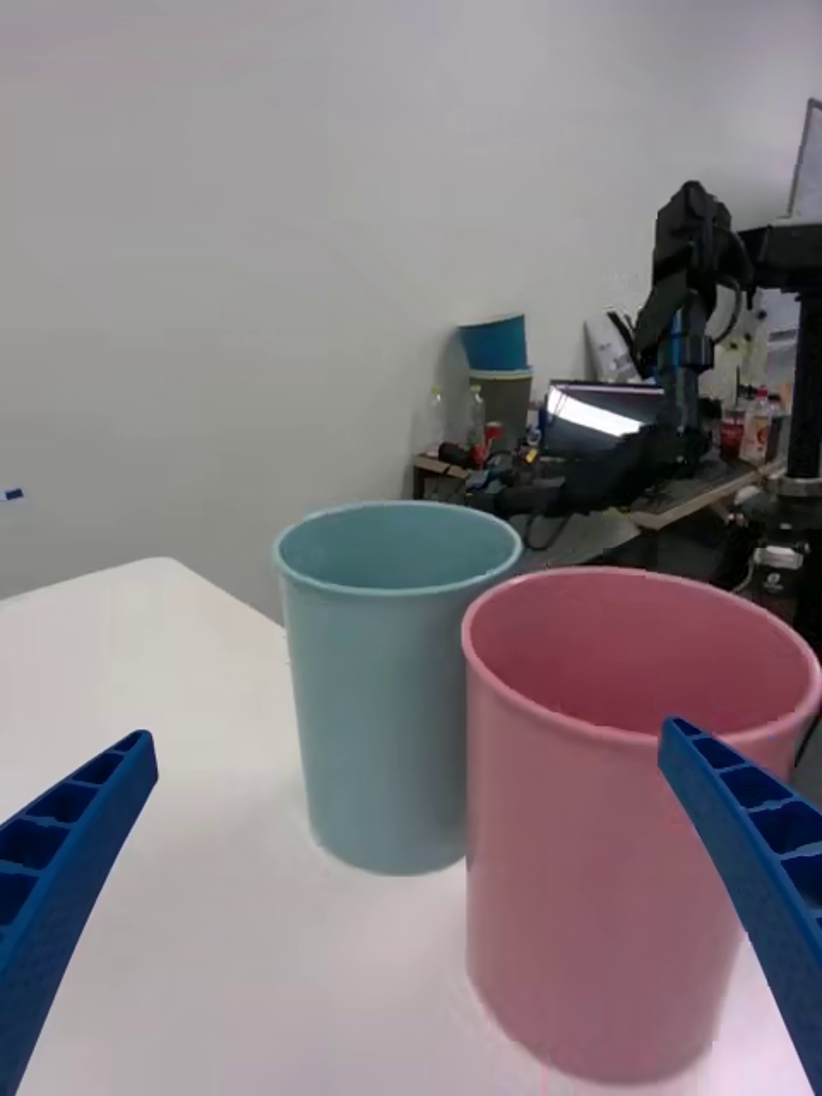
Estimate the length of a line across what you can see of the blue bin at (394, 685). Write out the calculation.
Physical size ~ 26.4 cm
Opposite edges: (338, 857), (408, 502)
Apparent size = sqrt((408 - 338)**2 + (857 - 502)**2) = 362 px
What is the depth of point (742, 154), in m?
2.87
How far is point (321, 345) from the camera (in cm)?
169.0
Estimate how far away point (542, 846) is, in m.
0.30
